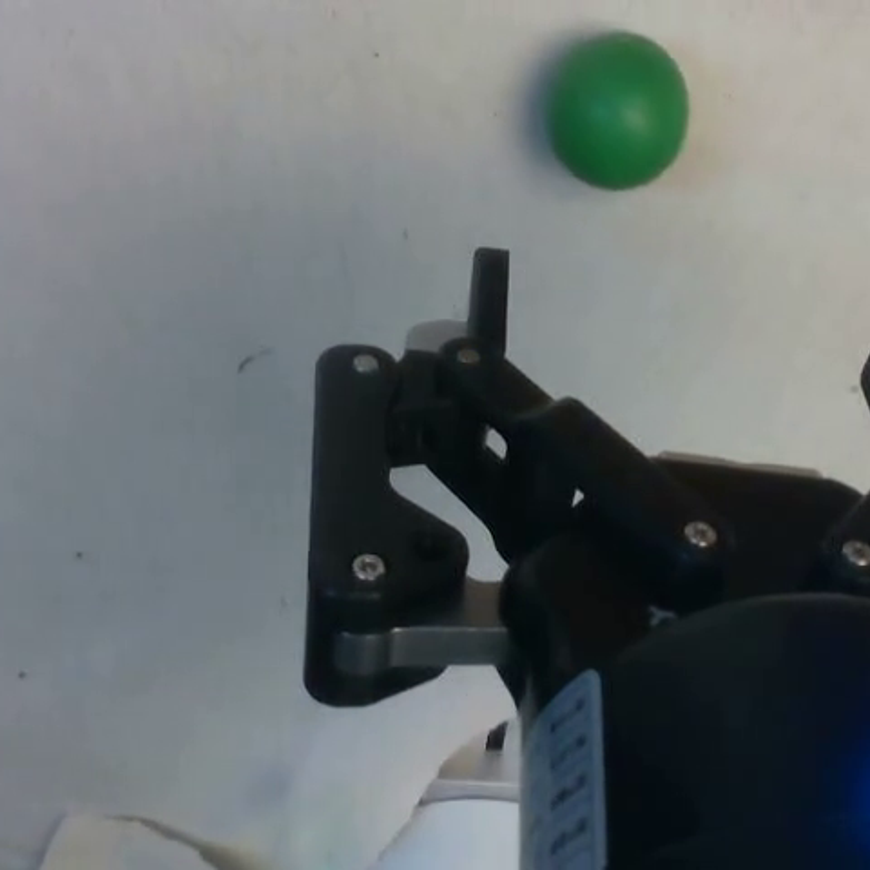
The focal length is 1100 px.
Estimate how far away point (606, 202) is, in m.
0.371
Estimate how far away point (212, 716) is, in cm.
52.8
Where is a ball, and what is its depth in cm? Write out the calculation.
Location: (615, 109)
Endpoints: (560, 163), (667, 55)
Size in the image = √((667 − 560)² + (163 − 55)²) = 152 px
Actual size ≈ 4.3 cm
Distance = focal length × actual size / size in the image = 1100 × 4.3 / 152 = 31.1 cm
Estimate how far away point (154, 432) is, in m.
0.426
